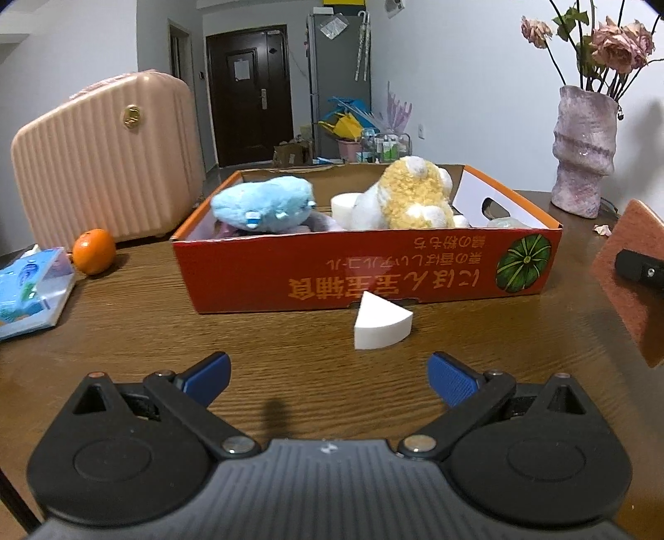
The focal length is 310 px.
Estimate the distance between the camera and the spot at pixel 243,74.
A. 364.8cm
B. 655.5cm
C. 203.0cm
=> A
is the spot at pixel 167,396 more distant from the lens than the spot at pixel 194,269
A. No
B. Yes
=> A
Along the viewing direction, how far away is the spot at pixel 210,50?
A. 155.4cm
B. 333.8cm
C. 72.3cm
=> B
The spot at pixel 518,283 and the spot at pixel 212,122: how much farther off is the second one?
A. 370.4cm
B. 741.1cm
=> A
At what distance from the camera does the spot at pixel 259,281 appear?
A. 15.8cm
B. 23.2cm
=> B
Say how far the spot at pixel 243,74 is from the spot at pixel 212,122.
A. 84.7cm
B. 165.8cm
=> A
